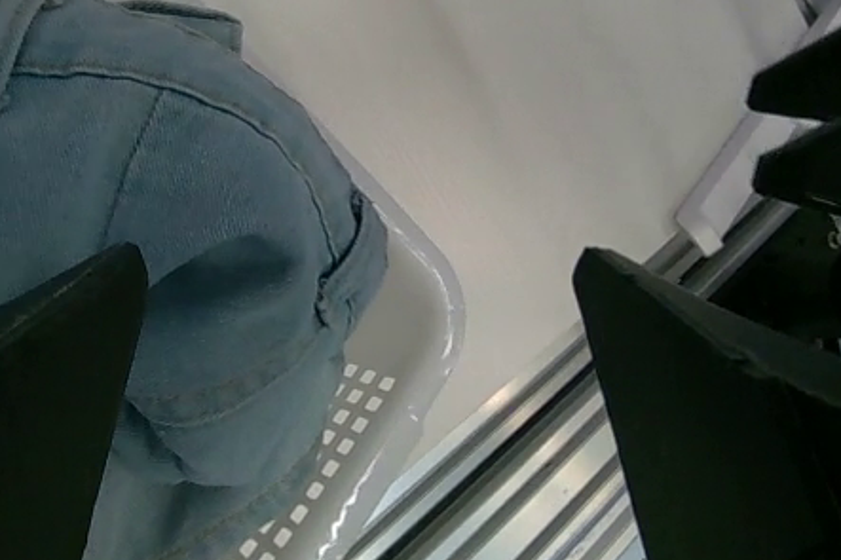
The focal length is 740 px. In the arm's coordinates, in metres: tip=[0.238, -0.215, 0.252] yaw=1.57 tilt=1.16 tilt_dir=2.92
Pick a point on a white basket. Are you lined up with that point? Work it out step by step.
White basket: at (403, 348)
Spot straight below the gripper: (268, 288)
Gap right in the picture ≈ 0.092 m
Gap up in the picture ≈ -0.014 m
Picture right, in the arm's axes = (cos(yaw), sin(yaw)) = (cos(1.57), sin(1.57)) = (0.001, 1.000)
Picture up, in the arm's axes = (-sin(yaw), cos(yaw)) = (-1.000, 0.001)
Move = gap right × picture right + gap up × picture up = 0.092 × (0.001, 1.000) + (-0.014) × (-1.000, 0.001) = (0.014, 0.092) m
New position = tip + move = (0.238, -0.215) + (0.014, 0.092) = (0.252, -0.123) m
Length of the move = √(0.014² + 0.092²) = 0.093 m
Lined up (within 0.02 m)? 0.093 ≥ 0.02, so no
